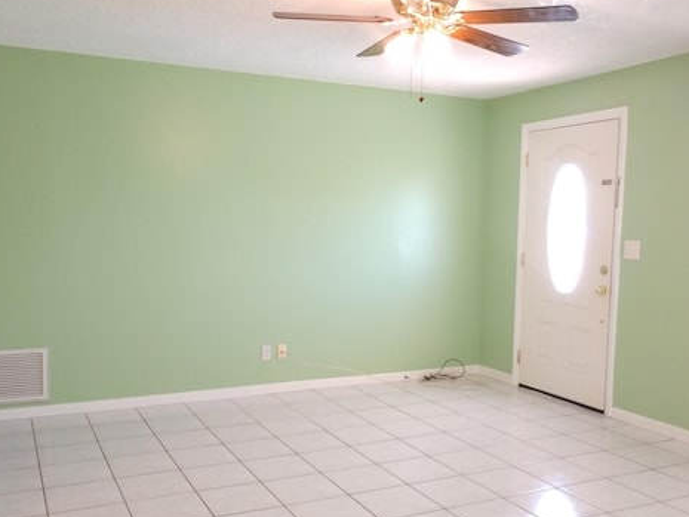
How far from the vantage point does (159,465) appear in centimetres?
363

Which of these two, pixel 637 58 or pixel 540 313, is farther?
pixel 540 313

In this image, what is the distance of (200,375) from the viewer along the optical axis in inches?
194

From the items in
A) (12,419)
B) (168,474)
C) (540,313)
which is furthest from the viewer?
(540,313)

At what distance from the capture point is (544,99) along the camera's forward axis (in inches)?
211

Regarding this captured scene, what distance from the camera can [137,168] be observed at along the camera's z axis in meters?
4.67

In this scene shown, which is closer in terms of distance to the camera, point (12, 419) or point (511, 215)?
point (12, 419)

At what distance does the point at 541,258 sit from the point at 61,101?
3711 mm

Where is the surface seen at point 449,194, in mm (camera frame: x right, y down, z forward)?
(913, -551, 5879)

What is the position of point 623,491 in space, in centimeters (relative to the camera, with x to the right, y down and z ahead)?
(144, 120, 343)

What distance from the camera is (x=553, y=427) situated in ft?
14.7

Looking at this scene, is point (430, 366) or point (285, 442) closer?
point (285, 442)

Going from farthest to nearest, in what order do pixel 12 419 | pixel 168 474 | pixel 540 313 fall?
1. pixel 540 313
2. pixel 12 419
3. pixel 168 474

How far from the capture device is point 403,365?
5.73m

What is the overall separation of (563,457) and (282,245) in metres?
2.51

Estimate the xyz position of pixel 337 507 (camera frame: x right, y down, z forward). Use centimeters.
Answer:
(-4, 118, 315)

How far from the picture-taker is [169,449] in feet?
12.8

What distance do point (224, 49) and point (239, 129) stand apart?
77cm

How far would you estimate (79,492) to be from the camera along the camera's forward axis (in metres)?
3.26

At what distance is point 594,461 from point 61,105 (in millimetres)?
4003

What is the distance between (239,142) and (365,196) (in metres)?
1.12

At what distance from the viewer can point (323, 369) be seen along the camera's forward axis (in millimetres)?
5381

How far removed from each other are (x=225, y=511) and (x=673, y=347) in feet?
9.78
